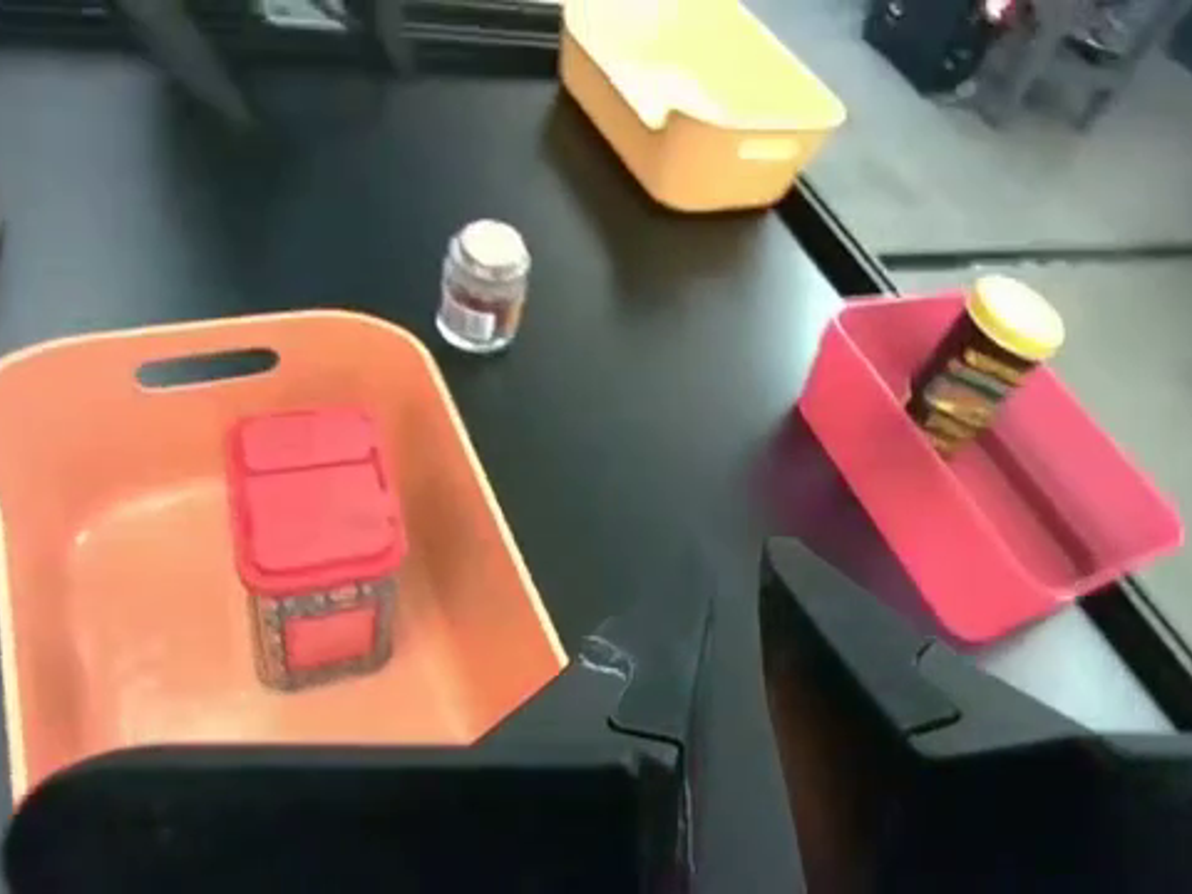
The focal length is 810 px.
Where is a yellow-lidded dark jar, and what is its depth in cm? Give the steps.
Position in the image: (1006, 336)
Endpoints: (947, 334), (1011, 394)
Apparent size = sqrt((1011 - 947)**2 + (394 - 334)**2) = 88 px
Actual size ~ 4.5 cm
Distance = focal length * actual size / apparent size = 810 * 4.5 / 88 = 41.4 cm
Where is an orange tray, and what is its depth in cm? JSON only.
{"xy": [90, 450], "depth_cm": 28.2}
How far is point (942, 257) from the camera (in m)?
2.395
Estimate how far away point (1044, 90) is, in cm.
343.8
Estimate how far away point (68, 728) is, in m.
0.245
